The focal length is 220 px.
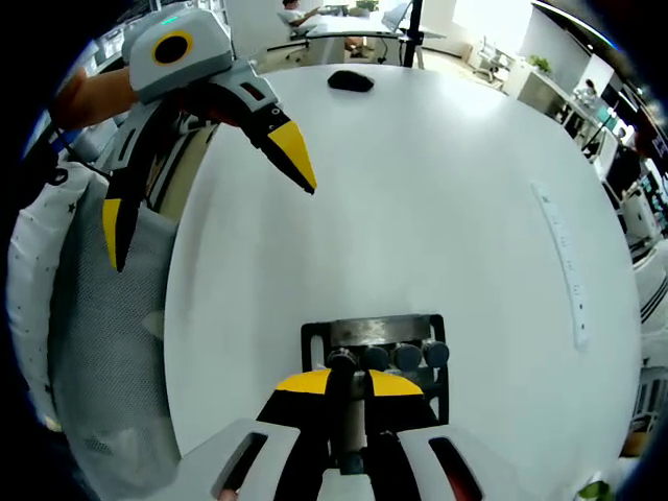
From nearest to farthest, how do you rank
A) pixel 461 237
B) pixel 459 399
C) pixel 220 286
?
pixel 459 399 → pixel 220 286 → pixel 461 237

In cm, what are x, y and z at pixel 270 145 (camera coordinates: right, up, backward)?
(-4.7, 7.8, -12.1)

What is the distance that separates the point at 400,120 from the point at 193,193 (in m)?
0.349

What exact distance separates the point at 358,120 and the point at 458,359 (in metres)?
0.363

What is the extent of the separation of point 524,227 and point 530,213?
0.041 metres

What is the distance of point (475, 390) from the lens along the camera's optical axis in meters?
0.179

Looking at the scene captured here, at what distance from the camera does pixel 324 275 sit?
0.220 metres

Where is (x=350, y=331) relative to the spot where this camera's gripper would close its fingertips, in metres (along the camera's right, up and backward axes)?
(0.000, 0.015, -0.035)

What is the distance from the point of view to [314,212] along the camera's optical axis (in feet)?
0.798

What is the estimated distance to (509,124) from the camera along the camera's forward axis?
341mm

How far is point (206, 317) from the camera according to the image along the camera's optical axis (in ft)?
0.667

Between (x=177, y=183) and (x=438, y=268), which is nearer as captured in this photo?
(x=438, y=268)

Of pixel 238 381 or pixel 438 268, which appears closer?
pixel 238 381

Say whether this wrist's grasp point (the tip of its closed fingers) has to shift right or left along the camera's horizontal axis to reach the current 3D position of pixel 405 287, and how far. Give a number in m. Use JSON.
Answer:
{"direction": "right", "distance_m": 0.056}

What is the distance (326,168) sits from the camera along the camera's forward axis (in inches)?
10.46

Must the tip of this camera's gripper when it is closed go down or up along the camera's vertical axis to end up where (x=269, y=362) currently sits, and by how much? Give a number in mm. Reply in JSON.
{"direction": "down", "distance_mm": 29}

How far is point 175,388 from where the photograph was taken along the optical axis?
0.174 metres

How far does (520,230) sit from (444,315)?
185 mm

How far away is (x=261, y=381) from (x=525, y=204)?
0.433 m

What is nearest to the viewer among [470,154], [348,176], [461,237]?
[461,237]

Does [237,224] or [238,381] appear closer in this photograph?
[238,381]

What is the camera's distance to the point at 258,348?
0.640 ft

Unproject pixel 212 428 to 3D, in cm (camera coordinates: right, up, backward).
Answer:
(-14.5, -17.5, -16.2)

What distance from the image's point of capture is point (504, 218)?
24.6 centimetres

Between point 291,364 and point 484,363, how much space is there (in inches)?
7.88

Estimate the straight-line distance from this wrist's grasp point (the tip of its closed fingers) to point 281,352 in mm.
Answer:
96

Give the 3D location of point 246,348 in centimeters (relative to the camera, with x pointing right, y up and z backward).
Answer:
(-9.7, -7.9, -19.5)
